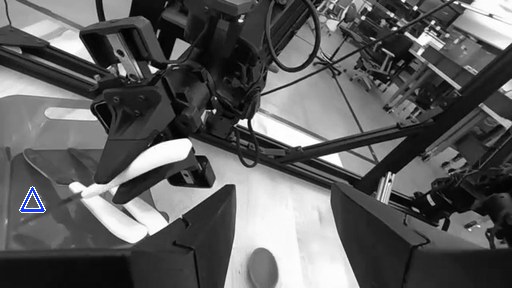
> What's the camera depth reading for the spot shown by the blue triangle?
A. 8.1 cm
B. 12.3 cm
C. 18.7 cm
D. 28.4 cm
D
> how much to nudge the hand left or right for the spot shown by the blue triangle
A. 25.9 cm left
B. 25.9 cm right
A
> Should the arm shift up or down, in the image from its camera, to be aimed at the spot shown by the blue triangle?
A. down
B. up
A
